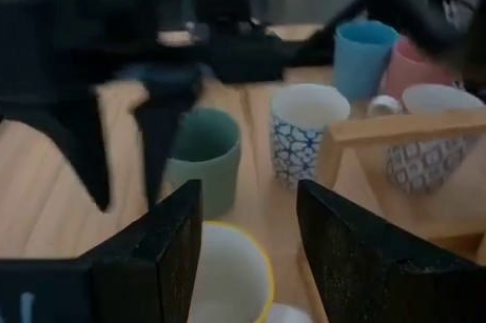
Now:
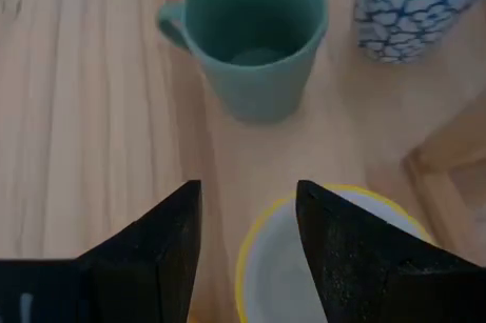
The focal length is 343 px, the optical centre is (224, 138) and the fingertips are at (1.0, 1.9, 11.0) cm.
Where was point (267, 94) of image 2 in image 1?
[205, 186]
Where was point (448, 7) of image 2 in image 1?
[314, 150]
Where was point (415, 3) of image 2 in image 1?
[295, 145]
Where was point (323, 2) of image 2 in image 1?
[239, 133]
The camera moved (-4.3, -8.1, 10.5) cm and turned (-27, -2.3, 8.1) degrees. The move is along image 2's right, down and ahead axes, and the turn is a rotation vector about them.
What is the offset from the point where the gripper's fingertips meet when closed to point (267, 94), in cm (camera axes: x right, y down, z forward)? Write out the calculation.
In image 1: (205, 186)
Lens distortion: small
Without the rotation = (205, 186) rotated by (27, 2.3, -8.1) degrees = (214, 22)
Shift in y = 22 - 94 = -72 px
Pixels from centre = 22 - 138 = -116 px
Depth = (focal length * move down - pixels from centre * move ahead) / shift = (343 * (-8.1) - (-116) * 10.5) / (-72) = (-2778.3 - (-1218)) / (-72) = -1560.3 / (-72) = 21.7 cm
Right of the camera = (x - centre x) * depth / focal length = (267 - 224) * 21.7 / 343 = 2.7 cm
Down from the camera = (y - centre y) * depth / focal length = (94 - 138) * 21.7 / 343 = -2.8 cm
From the fingertips = (right, down, depth) - fingertips = (2.7, -2.8, 21.7) - (1.0, 1.9, 11.0) = (1.7, -4.7, 10.7) cm
If I closed now, would that point be between the fingertips? no
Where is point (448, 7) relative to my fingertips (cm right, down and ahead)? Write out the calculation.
In image 1: (314, 150)
Lens distortion: small
Without the rotation = (314, 150) rotated by (27, 2.3, -8.1) degrees = (329, -39)
Shift in x = 329 - 448 = -119 px
Pixels from centre = 329 - 224 = 105 px
Depth = (focal length * move right - pixels from centre * move ahead) / shift = (343 * (-4.3) - 105 * 10.5) / (-119) = (-1474.9 - 1102.5) / (-119) = -2577.4 / (-119) = 21.7 cm
Right of the camera ~ 14.4 cm
Down from the camera ~ -8.4 cm
From the fingertips = (right, down, depth) - fingertips = (14.4, -8.4, 21.7) - (1.0, 1.9, 11.0) = (13.4, -10.3, 10.7) cm
If I closed now, would that point be between the fingertips? no
